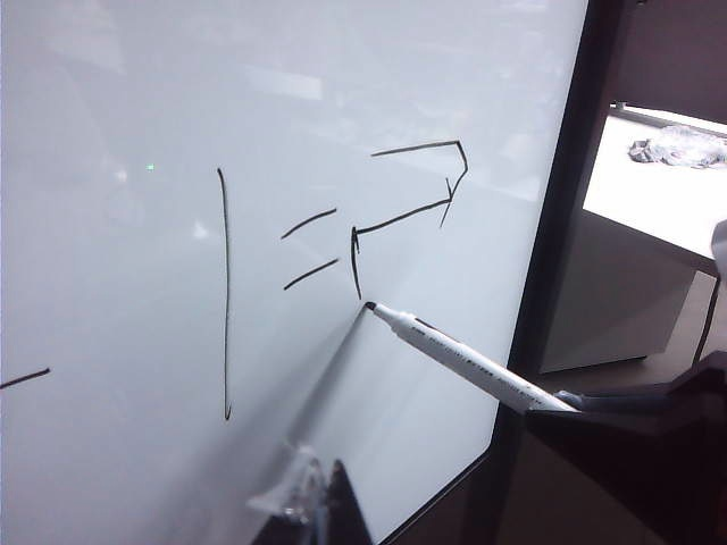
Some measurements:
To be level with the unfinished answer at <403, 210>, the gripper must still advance 20.4 cm.
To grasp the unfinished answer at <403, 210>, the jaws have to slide right.
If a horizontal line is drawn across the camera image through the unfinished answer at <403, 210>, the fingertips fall below it.
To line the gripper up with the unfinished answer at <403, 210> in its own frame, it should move 2.4 cm right and 2.9 cm down.
